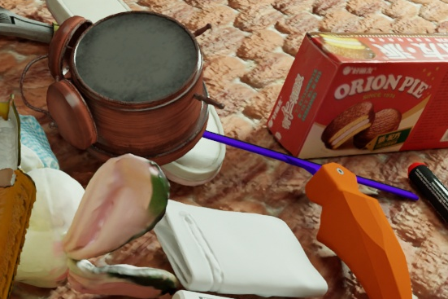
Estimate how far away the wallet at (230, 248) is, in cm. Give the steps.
Endpoints: (160, 244), (315, 268)
Actual span ≈ 11.6 cm
Span in the image = √((315 - 160)² + (268 - 244)²) = 157 px
Focal length ≈ 750 px
Distance = focal length · actual span / span in the image = 750 · 11.6 / 157 = 55.4 cm
